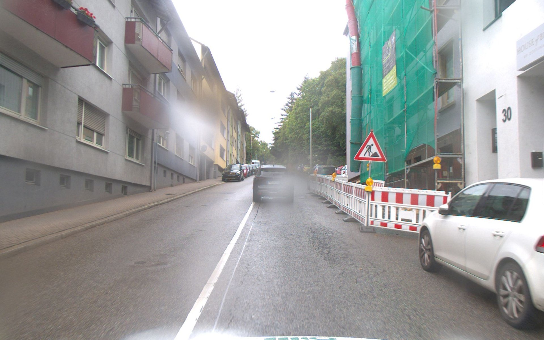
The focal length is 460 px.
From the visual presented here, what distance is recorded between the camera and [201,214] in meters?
15.0

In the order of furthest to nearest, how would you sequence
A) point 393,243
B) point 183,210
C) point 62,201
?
point 183,210 → point 62,201 → point 393,243

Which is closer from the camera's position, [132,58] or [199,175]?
[132,58]

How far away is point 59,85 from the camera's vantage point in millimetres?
13548

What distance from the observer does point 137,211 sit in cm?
1547

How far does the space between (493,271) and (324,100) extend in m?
70.3

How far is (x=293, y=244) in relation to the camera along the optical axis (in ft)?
30.7

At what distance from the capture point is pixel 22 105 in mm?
12156

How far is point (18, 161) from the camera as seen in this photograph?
38.2 ft

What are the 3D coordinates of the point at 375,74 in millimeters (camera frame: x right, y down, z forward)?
(4462, -3954, 20561)

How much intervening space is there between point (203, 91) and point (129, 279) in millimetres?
36598

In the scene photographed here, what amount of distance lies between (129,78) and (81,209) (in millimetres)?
7779

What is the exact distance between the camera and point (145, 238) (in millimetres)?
10132

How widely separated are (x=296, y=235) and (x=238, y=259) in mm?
2984

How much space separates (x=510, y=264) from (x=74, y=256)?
6.96 meters

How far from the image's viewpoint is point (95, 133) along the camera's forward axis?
55.6ft

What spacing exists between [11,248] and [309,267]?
542 cm

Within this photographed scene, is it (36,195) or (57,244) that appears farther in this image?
(36,195)

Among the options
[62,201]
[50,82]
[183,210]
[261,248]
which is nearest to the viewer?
[261,248]

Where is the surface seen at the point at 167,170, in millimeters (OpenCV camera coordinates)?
(-6722, 176, 28201)

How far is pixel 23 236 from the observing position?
9570 mm

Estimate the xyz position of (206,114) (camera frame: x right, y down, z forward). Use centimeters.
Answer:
(-666, -475, 4349)

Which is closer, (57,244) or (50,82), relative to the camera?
(57,244)
